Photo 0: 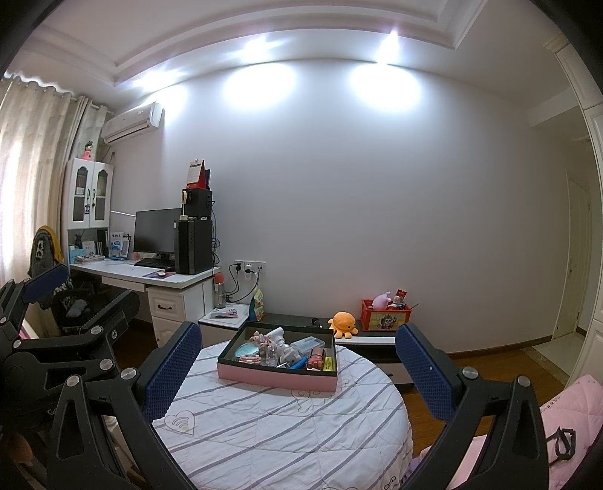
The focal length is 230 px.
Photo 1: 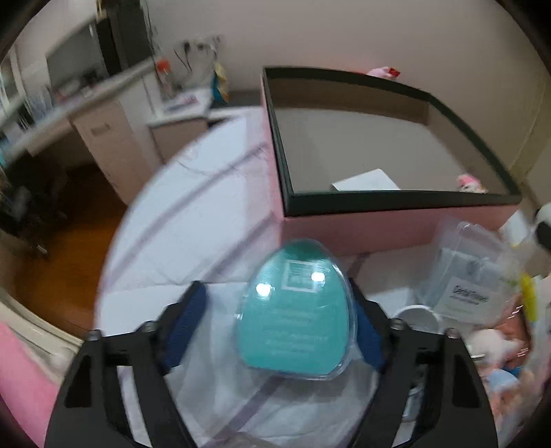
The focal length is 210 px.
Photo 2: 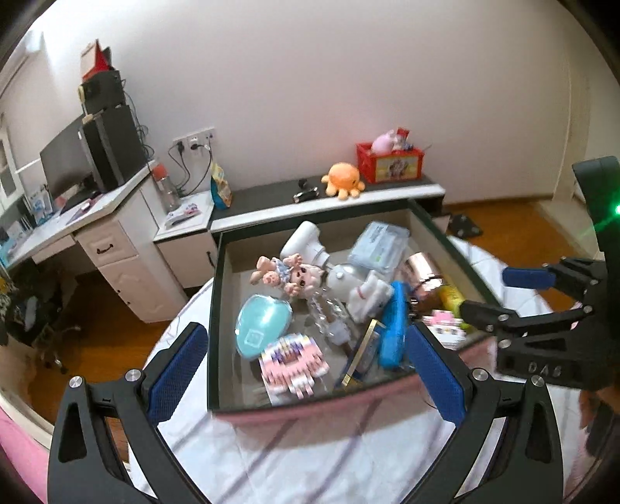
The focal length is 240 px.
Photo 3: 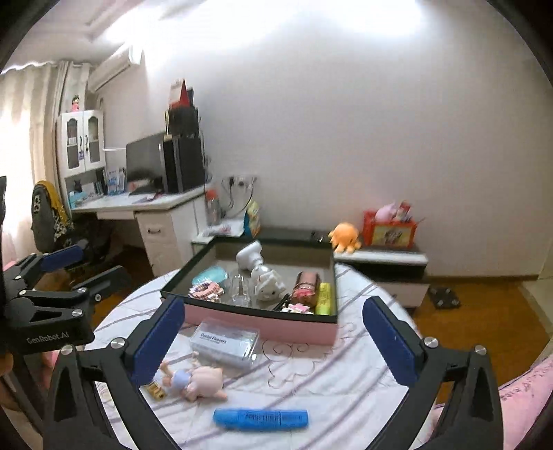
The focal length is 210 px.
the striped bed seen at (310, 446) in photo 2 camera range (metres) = 0.16
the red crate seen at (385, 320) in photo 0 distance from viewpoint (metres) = 1.43
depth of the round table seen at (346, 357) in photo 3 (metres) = 0.25
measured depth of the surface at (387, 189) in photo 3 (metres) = 1.25
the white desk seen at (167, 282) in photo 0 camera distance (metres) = 1.24
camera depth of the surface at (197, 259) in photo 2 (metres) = 1.08
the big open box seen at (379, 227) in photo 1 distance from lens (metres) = 0.11
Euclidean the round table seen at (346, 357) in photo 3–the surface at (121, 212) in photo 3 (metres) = 1.50
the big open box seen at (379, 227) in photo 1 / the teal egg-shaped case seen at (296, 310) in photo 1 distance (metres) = 0.06
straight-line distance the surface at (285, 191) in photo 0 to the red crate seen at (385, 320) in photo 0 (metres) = 1.14
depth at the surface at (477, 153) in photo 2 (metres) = 1.30
